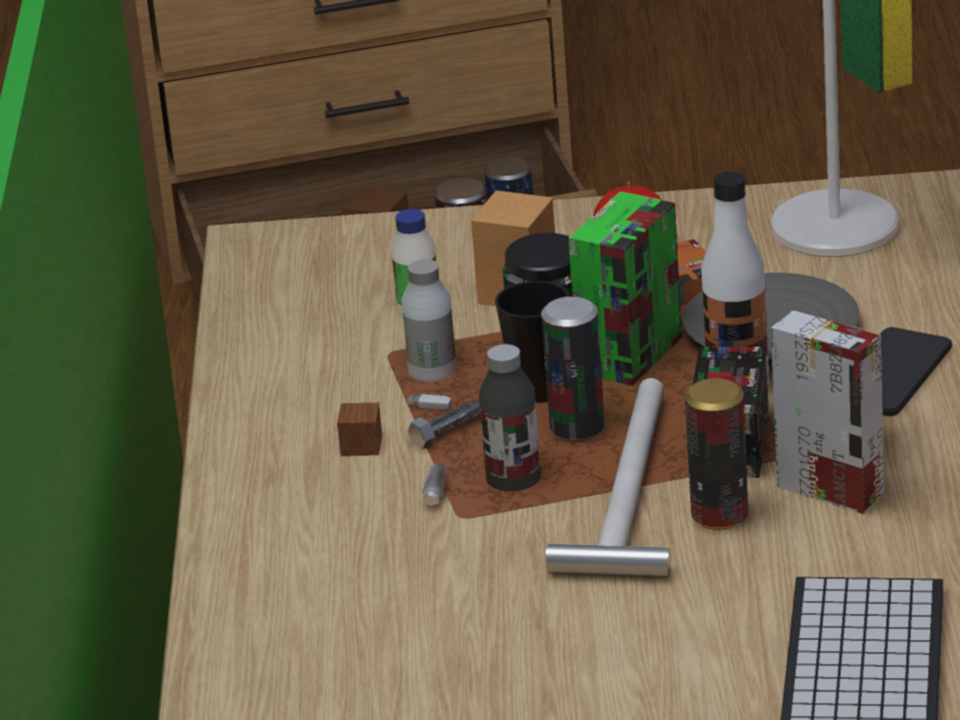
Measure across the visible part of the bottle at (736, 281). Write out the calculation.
True size: about 5.9 cm
Opposite edges: (702, 283), (764, 280)
Size in pixels = sqrt((764 - 702)^2 + (283 - 280)^2) = 62 px
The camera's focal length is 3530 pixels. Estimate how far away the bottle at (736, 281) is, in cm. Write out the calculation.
Distance = focal length * true size / size in pixels = 3530 * 5.9 / 62 = 335.9 cm
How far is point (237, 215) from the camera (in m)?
5.07
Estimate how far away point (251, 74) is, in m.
4.90
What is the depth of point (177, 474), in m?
3.92
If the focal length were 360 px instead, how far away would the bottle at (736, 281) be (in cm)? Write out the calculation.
Distance = focal length * true size / size in pixels = 360 * 5.9 / 62 = 34.3 cm
